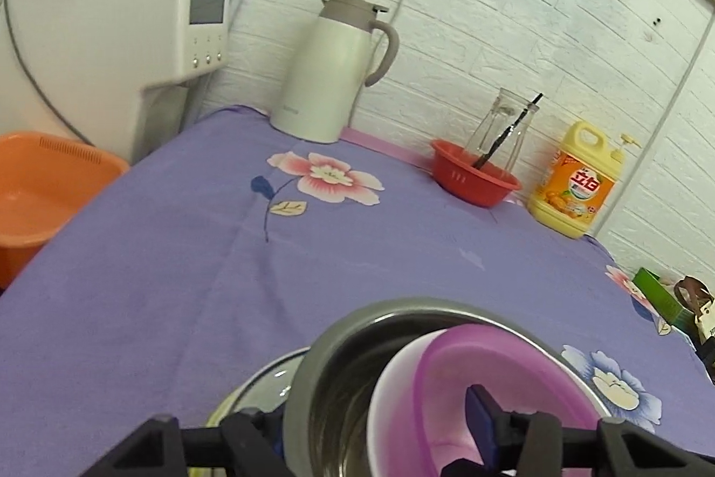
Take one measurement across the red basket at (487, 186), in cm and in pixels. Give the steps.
Actual size ≈ 14.3 cm
Edges: (434, 158), (505, 197)
Apparent size = √((505 - 434)² + (197 - 158)²) = 81 px
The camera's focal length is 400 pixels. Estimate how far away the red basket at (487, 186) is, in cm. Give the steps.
Depth = focal length · actual size / apparent size = 400 · 14.3 / 81 = 70.6 cm
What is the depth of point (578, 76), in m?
0.73
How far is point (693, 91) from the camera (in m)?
0.75
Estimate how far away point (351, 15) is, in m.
0.52
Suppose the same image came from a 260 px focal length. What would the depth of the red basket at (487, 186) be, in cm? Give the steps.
Depth = focal length · actual size / apparent size = 260 · 14.3 / 81 = 45.9 cm
